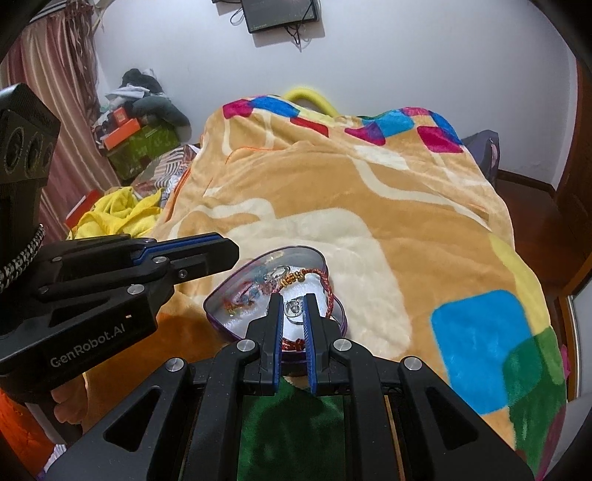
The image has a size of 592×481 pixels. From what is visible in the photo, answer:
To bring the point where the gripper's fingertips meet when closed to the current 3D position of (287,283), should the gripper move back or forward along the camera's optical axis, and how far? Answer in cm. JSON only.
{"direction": "forward", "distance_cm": 4.7}

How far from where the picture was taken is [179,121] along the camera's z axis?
140.0cm

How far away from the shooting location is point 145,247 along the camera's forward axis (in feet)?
0.36

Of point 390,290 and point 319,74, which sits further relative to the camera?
point 319,74

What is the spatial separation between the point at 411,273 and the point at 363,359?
13.2cm

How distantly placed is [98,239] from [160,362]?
0.343 ft

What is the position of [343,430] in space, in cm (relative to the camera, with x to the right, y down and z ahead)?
(3.2, 10.9, 9.9)

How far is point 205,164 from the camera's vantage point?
0.52 metres

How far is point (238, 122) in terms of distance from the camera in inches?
20.41

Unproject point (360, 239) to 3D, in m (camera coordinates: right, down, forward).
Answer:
(0.070, -0.005, 0.214)

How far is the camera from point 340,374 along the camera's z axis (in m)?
0.07

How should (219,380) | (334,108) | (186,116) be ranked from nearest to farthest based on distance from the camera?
(219,380)
(334,108)
(186,116)

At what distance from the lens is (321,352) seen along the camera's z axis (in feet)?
0.24

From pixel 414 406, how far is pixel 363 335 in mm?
107

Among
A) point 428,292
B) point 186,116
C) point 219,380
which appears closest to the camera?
point 219,380

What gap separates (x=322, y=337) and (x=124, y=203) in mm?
733

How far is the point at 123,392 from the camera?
0.361 feet

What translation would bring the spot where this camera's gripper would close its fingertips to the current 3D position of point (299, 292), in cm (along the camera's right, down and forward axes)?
(0.7, -0.1, 3.9)

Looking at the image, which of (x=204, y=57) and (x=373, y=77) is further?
(x=204, y=57)

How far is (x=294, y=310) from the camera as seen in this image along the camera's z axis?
6.15 inches

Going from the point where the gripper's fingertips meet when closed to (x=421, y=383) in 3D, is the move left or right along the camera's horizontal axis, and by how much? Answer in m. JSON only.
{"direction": "right", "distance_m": 0.040}

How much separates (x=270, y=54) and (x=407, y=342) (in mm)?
1469

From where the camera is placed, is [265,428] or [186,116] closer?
[265,428]

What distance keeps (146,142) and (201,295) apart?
5.224 ft

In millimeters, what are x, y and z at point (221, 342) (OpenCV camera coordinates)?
(-54, 78, 166)

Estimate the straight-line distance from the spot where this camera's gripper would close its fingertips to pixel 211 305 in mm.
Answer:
63

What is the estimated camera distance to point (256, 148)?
493 mm
